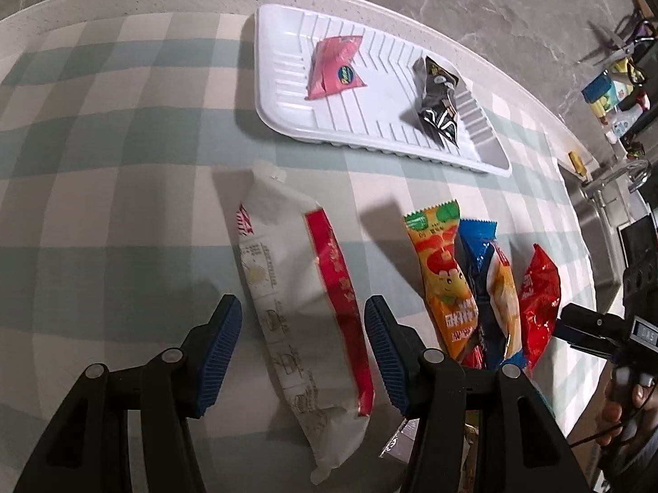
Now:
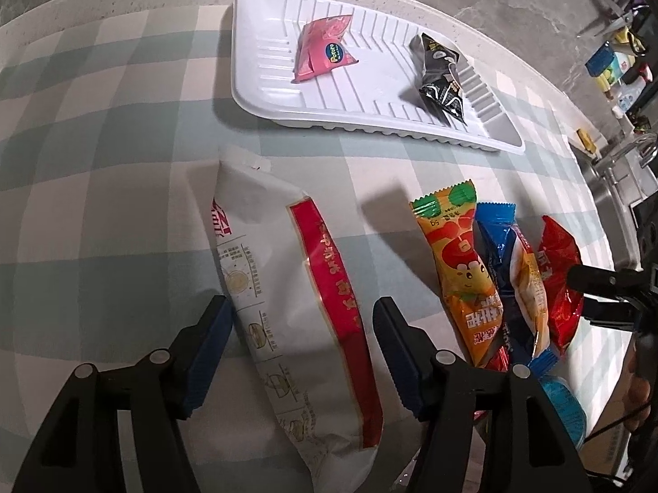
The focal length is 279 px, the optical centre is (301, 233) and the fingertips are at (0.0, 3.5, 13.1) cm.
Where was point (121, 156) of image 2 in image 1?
[148, 156]
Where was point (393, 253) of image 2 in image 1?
[385, 258]
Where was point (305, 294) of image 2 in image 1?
[314, 288]
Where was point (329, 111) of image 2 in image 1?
[339, 132]
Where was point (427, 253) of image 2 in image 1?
[414, 260]
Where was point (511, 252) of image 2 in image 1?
[488, 264]
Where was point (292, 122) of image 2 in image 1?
[306, 139]
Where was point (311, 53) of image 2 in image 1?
[324, 73]
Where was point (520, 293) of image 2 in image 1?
[495, 300]
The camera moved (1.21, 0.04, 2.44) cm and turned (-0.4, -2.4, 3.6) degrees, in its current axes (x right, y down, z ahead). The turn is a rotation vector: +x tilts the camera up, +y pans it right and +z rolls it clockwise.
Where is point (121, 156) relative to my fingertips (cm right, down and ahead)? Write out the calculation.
In image 1: (148, 156)
Lens distortion: too large to triangulate
Depth by eye ≈ 13.8 cm
Right of the camera ≈ -10.9 cm
Down from the camera ≈ -4.6 cm
From the fingertips = (right, down, depth) − fingertips = (-10.9, -4.6, 13.8) − (0.0, 3.5, 13.1) = (-10.9, -8.1, 0.7) cm
Would closing now pinch that exact spot? no
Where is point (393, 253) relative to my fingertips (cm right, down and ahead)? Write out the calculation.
In image 1: (385, 258)
Lens distortion: small
Corrected for the turn = (385, 258) rotated by (0.4, 2.4, -3.6) degrees = (399, 251)
Shift in x = 399 − 393 = 6 px, too small to triangulate
Depth by eye ≈ 15.6 cm
Right of the camera ≈ 5.3 cm
Down from the camera ≈ 1.2 cm
From the fingertips = (right, down, depth) − fingertips = (5.3, 1.2, 15.6) − (0.0, 3.5, 13.1) = (5.3, -2.3, 2.5) cm
Would closing now pinch that exact spot? no
